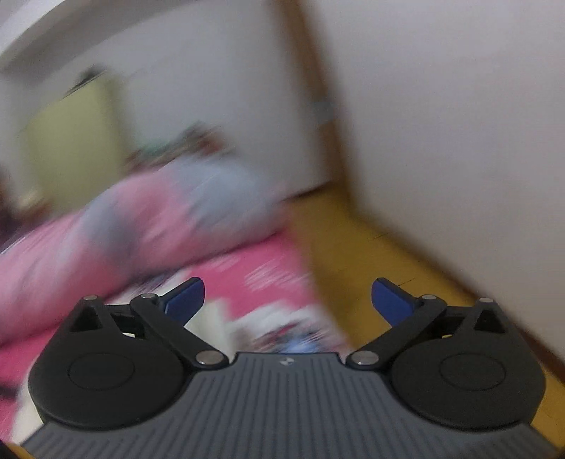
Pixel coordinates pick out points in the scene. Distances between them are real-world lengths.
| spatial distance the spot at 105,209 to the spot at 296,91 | 6.9 feet |
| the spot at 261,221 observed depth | 2.3 feet |
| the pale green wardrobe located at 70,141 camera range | 5.2 feet |
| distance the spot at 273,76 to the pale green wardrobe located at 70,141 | 6.2 feet |
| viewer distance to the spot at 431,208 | 3.5 feet |
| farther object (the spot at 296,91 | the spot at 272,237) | The spot at 296,91 |
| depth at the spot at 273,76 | 7.1 feet |
